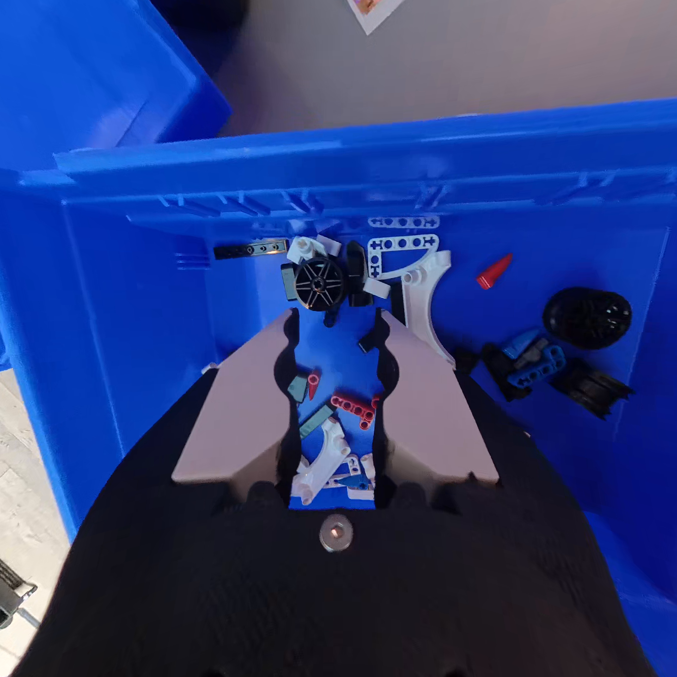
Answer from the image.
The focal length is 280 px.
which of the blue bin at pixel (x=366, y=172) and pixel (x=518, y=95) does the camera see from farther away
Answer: Pixel (x=518, y=95).
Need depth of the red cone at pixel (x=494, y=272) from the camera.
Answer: 0.158m.
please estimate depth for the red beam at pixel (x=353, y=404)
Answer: 0.189m.
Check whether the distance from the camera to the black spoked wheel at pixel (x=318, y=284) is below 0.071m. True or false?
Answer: False.
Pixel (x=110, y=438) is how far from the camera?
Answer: 0.131m.
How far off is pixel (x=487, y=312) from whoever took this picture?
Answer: 0.169m.
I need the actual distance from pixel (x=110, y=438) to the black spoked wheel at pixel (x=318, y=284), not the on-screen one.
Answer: 0.125m.
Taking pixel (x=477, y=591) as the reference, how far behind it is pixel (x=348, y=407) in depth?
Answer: 0.148m.
